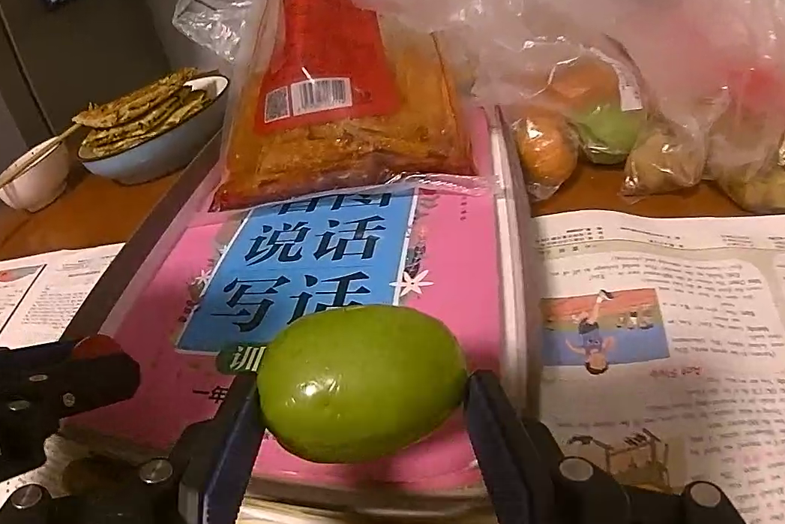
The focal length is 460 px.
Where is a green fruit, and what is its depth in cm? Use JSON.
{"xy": [362, 380], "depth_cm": 10.3}
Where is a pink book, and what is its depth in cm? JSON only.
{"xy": [432, 252], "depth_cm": 23.5}
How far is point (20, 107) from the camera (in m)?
0.72
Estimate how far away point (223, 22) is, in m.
0.41
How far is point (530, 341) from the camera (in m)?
0.16
